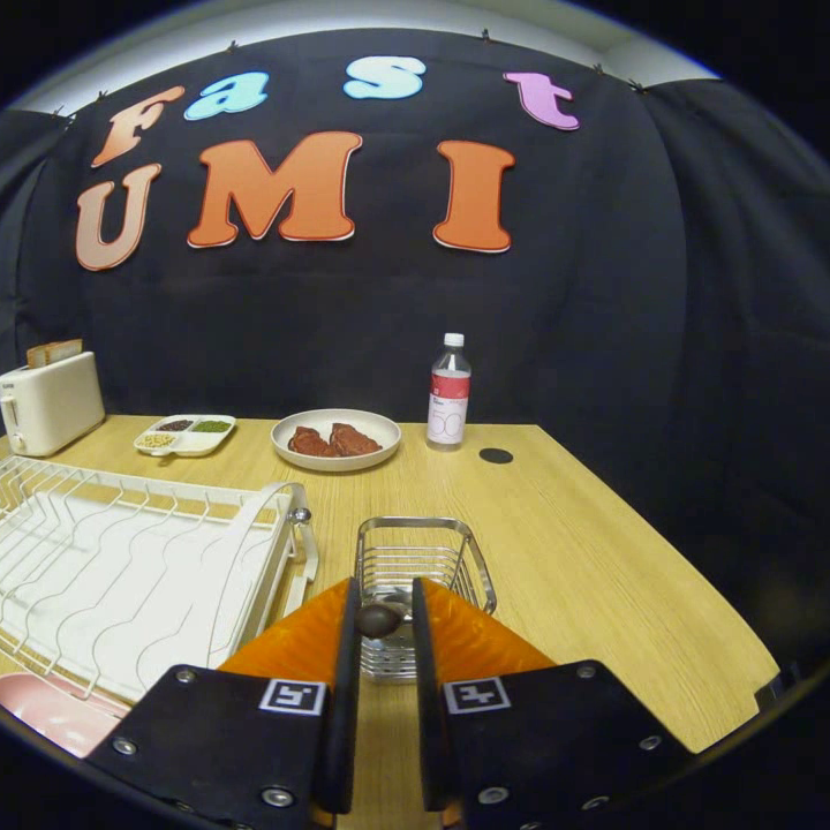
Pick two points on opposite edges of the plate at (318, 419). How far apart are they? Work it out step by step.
Actual size ≈ 19.1 cm
Edges: (271, 440), (400, 440)
Size in pixels = 400 - 271 = 129 px
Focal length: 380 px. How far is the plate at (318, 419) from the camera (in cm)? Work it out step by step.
Depth = focal length · actual size / size in pixels = 380 · 19.1 / 129 = 56.3 cm
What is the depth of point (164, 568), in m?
0.26
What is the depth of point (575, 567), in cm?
29.8
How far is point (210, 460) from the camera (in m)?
0.49
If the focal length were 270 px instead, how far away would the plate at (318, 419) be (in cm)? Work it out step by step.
Depth = focal length · actual size / size in pixels = 270 · 19.1 / 129 = 40.0 cm
